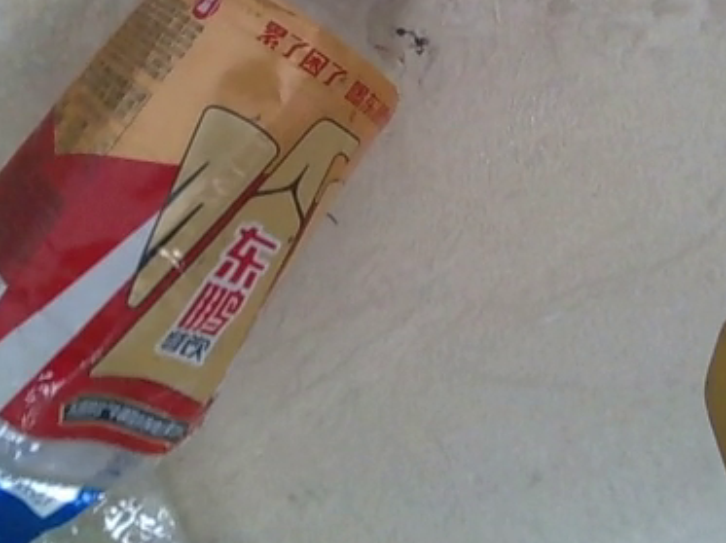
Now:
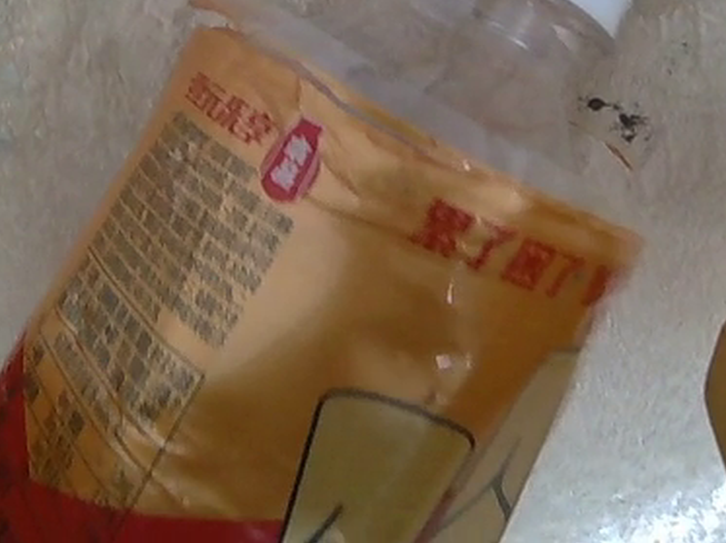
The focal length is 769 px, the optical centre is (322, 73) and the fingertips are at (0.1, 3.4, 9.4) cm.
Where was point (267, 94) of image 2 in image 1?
out of view
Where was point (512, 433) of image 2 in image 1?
[303, 158]
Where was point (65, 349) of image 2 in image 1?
[81, 97]
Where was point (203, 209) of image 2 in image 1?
[162, 24]
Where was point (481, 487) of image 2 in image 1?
[284, 185]
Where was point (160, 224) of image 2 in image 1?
[140, 33]
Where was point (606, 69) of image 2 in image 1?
[407, 10]
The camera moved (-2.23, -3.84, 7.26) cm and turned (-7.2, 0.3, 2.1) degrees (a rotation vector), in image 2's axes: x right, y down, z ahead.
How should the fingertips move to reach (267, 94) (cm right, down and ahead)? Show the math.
Same point in image 1: out of view, so can't triangulate
Depth ≈ 7.4 cm
Right of the camera = (x - centre x) · depth / focal length = (267 - 322) · 7.4 / 769 = -0.5 cm
Down from the camera = (y - centre y) · depth / focal length = (94 - 73) · 7.4 / 769 = 0.2 cm
From the fingertips = (right, down, depth) - fingertips = (-0.5, 0.2, 7.4) - (0.1, 3.4, 9.4) = (-0.6, -3.2, -2.0) cm
Would the fingertips close on that exact spot? no
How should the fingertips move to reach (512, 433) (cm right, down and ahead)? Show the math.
Same point in image 1: (303, 158)
Lens distortion: small
Without the rotation = (303, 158) rotated by (7.2, -0.3, -2.1) degrees = (300, 62)
Shift in y = 62 - 433 = -371 px
Pixels from centre = 62 - 73 = -11 px
Depth = (focal length · move down - pixels from centre · move ahead) / shift = (769 · (-3.84) - (-11) · 7.26) / (-371) = (-2952.96 - (-79.86)) / (-371) = -2873.1 / (-371) = 7.7 cm
Right of the camera = (x - centre x) · depth / focal length = (512 - 322) · 7.7 / 769 = 1.9 cm
Down from the camera = (y - centre y) · depth / focal length = (433 - 73) · 7.7 / 769 = 3.6 cm
From the fingertips = (right, down, depth) - fingertips = (1.9, 3.6, 7.7) - (0.1, 3.4, 9.4) = (1.8, 0.2, -1.7) cm
Would the fingertips close on that exact spot? yes
